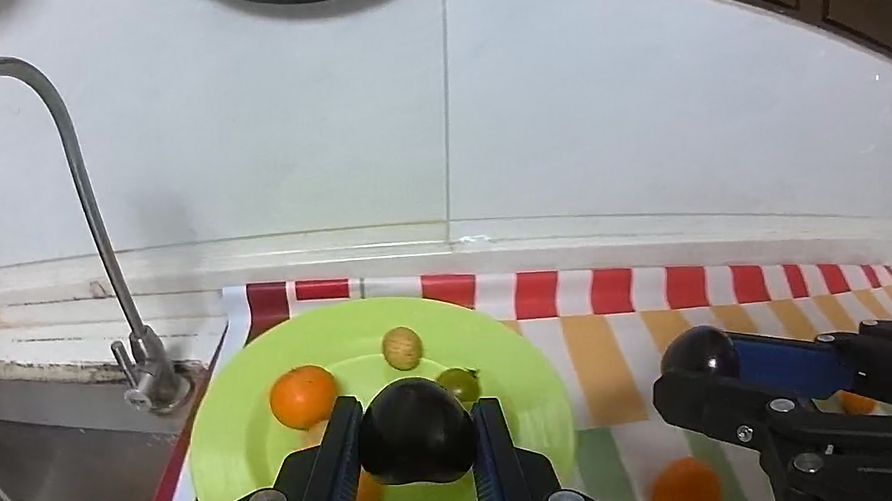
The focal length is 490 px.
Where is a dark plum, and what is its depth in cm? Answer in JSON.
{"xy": [418, 437], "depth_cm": 10.6}
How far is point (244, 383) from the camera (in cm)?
29.3
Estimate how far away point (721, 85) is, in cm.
30.4
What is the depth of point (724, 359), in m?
0.13
